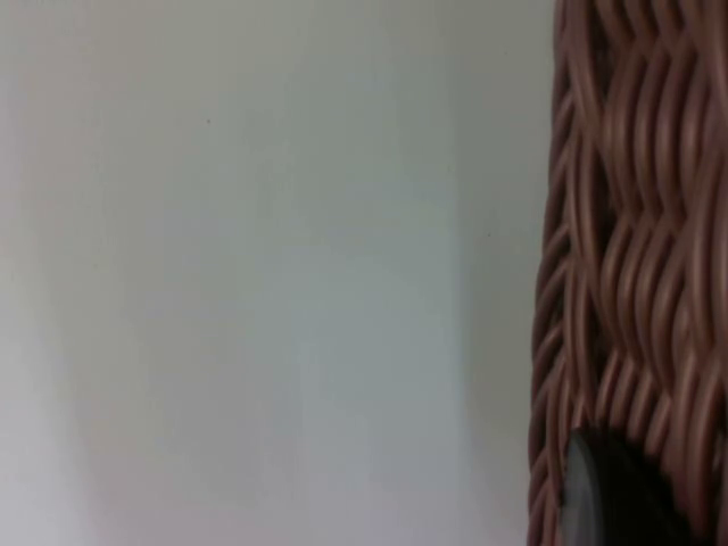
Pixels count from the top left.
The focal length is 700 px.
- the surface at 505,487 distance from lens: 31 centimetres
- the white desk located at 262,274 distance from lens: 25 centimetres
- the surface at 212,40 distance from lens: 23 centimetres
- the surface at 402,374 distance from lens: 28 centimetres
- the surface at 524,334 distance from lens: 30 centimetres
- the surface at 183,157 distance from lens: 23 centimetres
